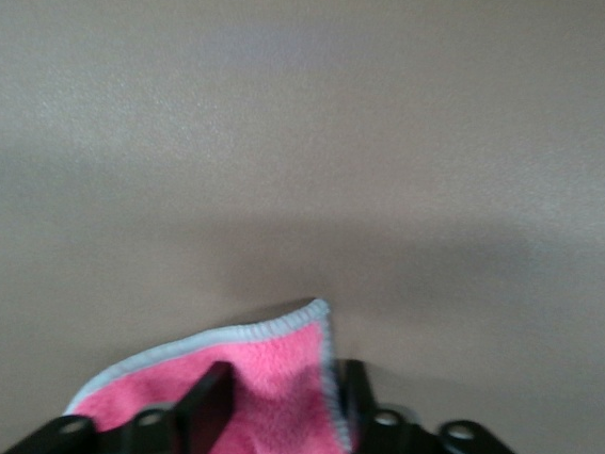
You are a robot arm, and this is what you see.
The z-distance from the camera to the surface at (454, 85) is 14cm.
The estimated distance from the surface at (574, 435) to the surface at (121, 293) is 18cm.
In camera coordinates, the surface at (477, 195) has a depth of 15cm.
The surface at (121, 293) sits 15cm from the camera.
The surface at (227, 260) has a depth from the camera of 15cm.
The surface at (190, 107) lies at roughly 14cm from the camera.
